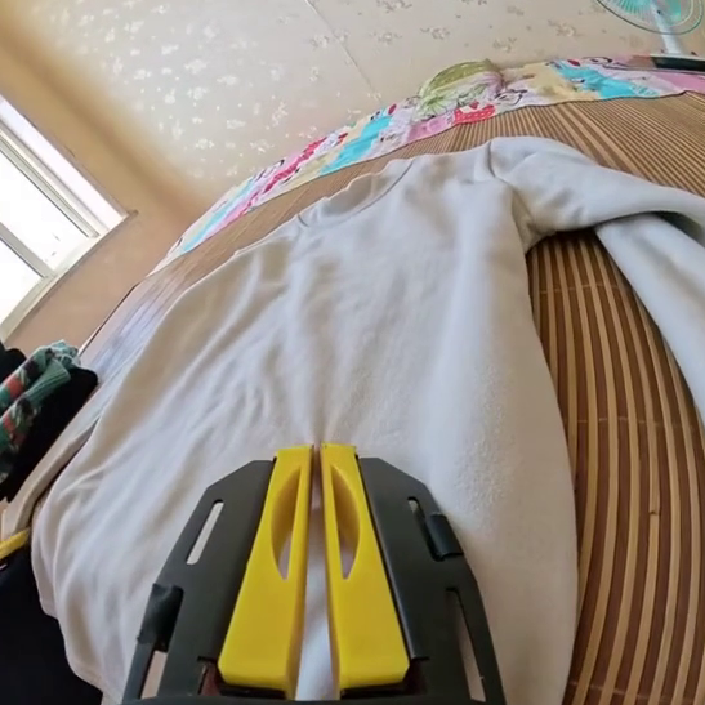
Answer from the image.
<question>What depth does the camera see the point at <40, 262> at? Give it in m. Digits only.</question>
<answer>1.66</answer>
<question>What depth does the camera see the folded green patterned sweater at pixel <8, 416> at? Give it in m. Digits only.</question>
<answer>0.48</answer>
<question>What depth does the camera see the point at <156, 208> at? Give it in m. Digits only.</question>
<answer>2.10</answer>
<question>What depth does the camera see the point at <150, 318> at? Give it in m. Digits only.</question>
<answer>0.78</answer>
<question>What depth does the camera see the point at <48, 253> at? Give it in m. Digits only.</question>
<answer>1.73</answer>
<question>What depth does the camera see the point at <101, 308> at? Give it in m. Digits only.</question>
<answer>1.76</answer>
